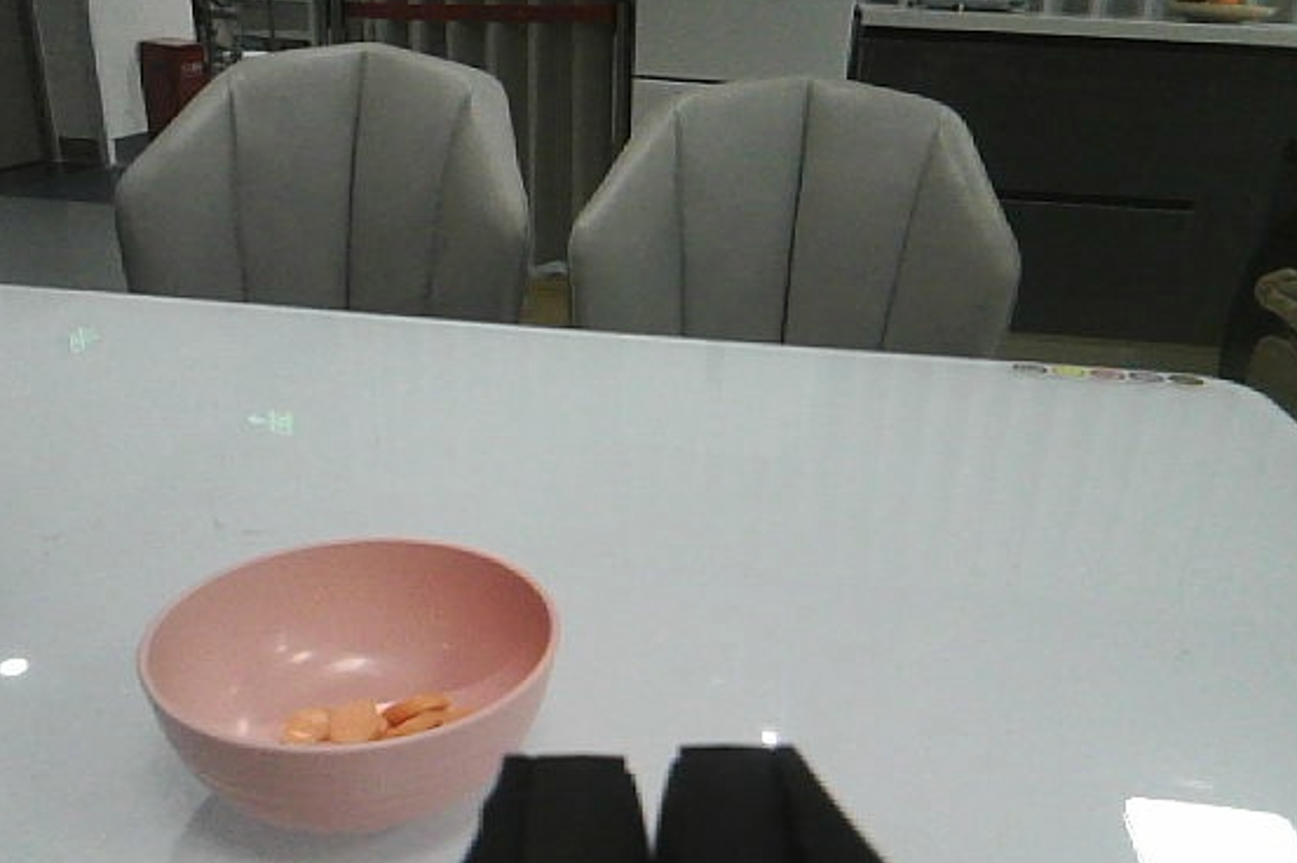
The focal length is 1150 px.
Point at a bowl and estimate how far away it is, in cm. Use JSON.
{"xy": [341, 620], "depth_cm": 44.0}
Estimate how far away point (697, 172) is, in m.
1.30
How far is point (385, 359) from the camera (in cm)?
83.2
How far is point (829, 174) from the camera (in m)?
1.30
